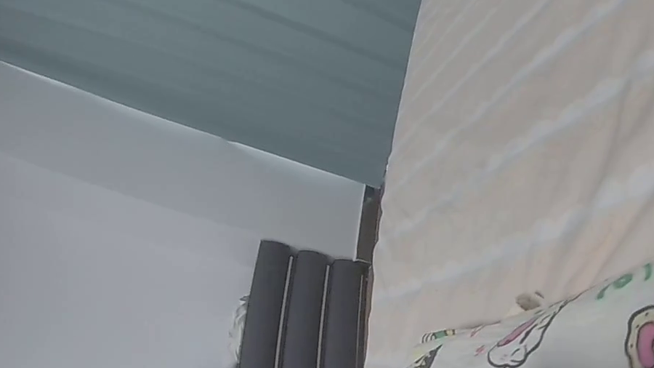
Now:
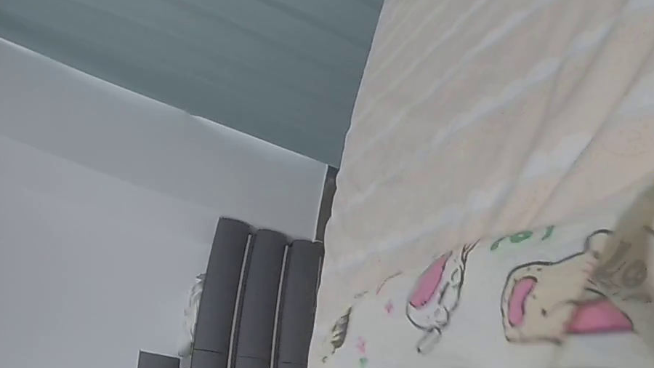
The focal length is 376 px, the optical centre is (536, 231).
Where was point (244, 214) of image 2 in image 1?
[285, 237]
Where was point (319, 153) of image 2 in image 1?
[357, 174]
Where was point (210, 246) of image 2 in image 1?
[252, 268]
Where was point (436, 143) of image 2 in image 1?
[491, 169]
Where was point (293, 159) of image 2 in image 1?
[332, 181]
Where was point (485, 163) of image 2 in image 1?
[550, 191]
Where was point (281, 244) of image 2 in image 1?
[322, 265]
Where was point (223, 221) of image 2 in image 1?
[264, 243]
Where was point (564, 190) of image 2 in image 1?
[645, 222]
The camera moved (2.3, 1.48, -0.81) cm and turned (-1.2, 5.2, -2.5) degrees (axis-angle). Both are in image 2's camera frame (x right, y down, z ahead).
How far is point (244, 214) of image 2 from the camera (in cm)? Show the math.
Same point in image 1: (285, 237)
Lens distortion: too large to triangulate
Estimated depth ≈ 149.6 cm
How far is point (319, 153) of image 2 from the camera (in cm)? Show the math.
Same point in image 1: (357, 174)
Lens distortion: too large to triangulate
Estimated depth ≈ 188.4 cm
